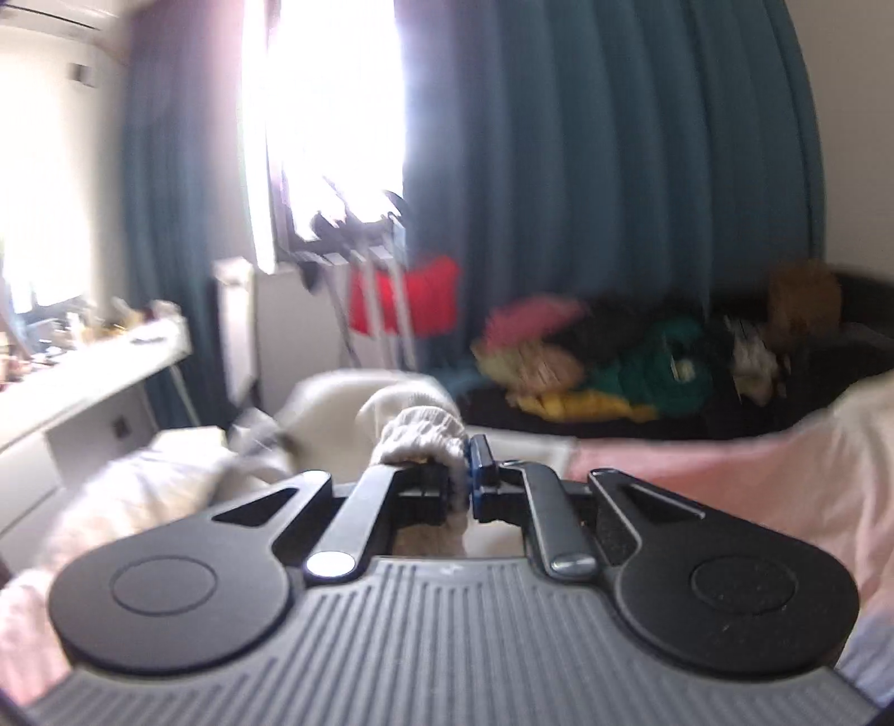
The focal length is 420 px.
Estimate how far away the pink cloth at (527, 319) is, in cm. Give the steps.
True span ≈ 36.0 cm
Edge pixels: (484, 333), (582, 303)
Span in pixels = sqrt((582 - 484)^2 + (333 - 303)^2) = 102 px
Depth = focal length * true span / span in pixels = 420 * 36.0 / 102 = 148.2 cm
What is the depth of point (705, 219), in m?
1.37
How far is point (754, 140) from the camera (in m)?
1.25
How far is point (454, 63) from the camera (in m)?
1.21
